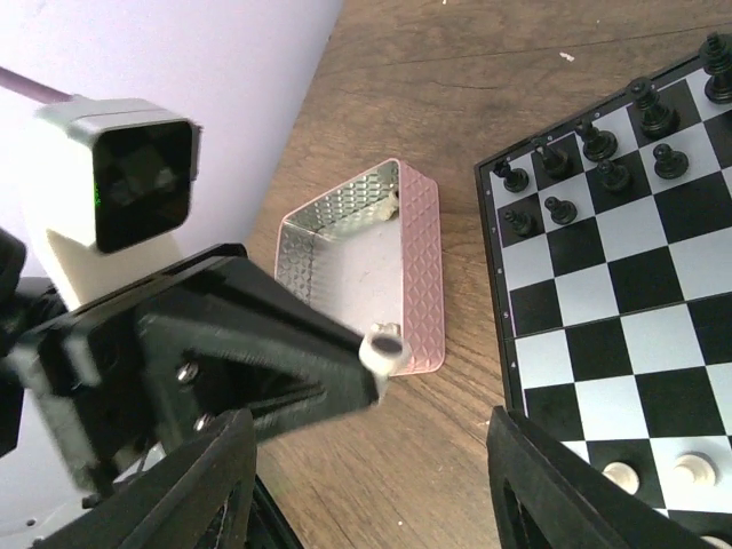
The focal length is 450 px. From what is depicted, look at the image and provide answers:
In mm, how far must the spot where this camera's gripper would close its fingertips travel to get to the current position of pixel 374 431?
298

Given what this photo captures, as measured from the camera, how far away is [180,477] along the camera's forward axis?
64 millimetres

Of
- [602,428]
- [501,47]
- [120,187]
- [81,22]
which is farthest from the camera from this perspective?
[81,22]

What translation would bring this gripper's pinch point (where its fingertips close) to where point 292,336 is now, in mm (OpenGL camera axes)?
(-25, 14, -52)

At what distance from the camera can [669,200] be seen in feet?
0.797

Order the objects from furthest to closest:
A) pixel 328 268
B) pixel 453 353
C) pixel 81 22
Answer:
pixel 81 22, pixel 328 268, pixel 453 353

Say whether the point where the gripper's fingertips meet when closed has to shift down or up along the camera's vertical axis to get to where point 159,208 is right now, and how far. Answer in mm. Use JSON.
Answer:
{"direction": "up", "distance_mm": 58}

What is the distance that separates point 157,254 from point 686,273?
256 millimetres

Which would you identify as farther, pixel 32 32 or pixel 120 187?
pixel 32 32

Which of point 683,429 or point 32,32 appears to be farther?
point 32,32

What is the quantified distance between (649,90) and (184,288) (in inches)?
9.72

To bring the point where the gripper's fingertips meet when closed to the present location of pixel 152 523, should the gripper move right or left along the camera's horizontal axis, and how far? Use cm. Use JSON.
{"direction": "left", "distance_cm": 2.8}

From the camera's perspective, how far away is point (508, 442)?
3.32 inches

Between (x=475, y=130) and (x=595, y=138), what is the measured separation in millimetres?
128

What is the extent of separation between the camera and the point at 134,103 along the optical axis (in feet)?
0.494

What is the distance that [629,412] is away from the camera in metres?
0.231

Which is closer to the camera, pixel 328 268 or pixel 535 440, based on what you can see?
pixel 535 440

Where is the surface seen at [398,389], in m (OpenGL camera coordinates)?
(0.029, -0.095, -0.369)

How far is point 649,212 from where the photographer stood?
0.249 metres

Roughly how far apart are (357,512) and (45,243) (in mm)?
319

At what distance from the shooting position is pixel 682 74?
10.03 inches

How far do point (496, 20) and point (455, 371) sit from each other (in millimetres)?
310

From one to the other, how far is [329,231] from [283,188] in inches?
5.84

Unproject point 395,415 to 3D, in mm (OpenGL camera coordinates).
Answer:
(26, -116, -365)

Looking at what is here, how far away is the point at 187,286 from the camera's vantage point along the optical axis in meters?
0.165

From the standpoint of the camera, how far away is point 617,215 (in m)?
0.261

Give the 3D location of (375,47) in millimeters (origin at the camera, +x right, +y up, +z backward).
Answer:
(14, 269, -526)
